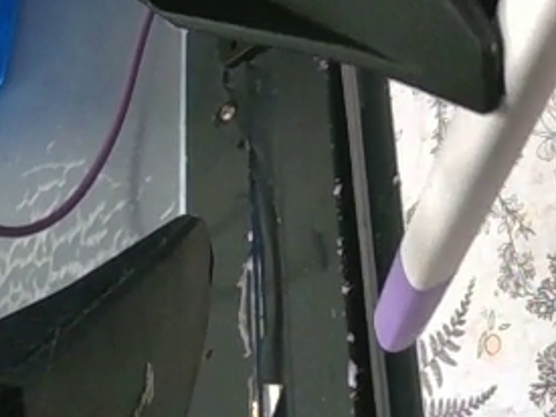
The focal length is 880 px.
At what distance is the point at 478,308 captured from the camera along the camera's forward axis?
0.343 meters

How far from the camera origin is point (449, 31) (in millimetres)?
122

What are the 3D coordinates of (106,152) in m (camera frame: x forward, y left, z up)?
(0.577, 0.107, 0.037)

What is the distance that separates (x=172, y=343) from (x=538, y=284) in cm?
22.8

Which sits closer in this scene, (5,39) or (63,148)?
(63,148)

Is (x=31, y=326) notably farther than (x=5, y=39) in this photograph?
No

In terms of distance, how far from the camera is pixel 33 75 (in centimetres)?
74.8

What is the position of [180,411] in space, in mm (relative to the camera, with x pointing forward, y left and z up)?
(133, 13, -29)

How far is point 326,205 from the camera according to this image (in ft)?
1.399

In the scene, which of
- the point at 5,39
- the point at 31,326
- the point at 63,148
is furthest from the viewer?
the point at 5,39

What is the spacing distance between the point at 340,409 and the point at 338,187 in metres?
0.103

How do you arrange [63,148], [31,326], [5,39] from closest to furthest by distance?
[31,326], [63,148], [5,39]

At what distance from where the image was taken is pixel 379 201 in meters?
0.403

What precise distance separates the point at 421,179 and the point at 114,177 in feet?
0.903

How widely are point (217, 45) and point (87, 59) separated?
0.573ft

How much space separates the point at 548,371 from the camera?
313mm

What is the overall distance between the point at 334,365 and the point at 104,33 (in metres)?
0.366

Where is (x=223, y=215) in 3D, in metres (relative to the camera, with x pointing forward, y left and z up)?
(0.488, 0.028, -0.003)

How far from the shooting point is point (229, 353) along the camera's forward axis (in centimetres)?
45.6

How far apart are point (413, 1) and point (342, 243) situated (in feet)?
0.952

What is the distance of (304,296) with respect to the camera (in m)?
0.425

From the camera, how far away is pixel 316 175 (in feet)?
1.433
